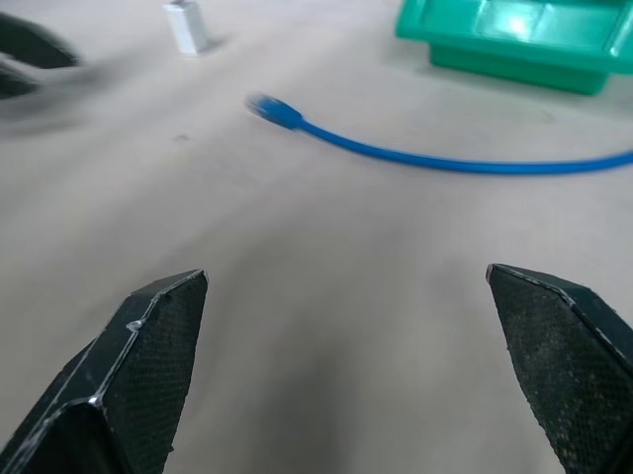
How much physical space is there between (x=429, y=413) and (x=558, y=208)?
94 millimetres

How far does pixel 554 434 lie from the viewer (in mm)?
73

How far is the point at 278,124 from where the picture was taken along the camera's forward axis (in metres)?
0.21

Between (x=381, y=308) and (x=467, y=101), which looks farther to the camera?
(x=467, y=101)

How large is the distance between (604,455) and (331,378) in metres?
0.07

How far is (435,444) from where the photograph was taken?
9.4cm

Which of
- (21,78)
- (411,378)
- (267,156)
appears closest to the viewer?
(411,378)

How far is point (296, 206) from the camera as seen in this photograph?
6.58 inches

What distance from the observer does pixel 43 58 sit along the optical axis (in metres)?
0.25

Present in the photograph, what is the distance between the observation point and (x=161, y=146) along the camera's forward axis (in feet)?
0.71

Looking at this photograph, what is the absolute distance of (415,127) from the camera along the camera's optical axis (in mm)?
193

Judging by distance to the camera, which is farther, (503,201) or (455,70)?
(455,70)

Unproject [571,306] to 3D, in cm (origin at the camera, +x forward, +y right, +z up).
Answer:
(7.0, 4.7, -1.2)

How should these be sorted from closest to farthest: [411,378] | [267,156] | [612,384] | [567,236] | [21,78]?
[612,384] → [411,378] → [567,236] → [267,156] → [21,78]

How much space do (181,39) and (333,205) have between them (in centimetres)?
22.2

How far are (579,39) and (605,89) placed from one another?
0.03 metres

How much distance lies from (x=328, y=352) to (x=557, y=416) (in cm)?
6.1

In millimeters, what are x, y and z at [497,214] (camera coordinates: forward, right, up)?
(147, 70, 9)

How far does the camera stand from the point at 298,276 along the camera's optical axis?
0.455ft

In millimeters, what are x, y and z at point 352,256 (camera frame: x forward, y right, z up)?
(143, 15, -7)

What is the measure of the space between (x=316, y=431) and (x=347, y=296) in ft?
0.14

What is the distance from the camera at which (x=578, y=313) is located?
0.225ft
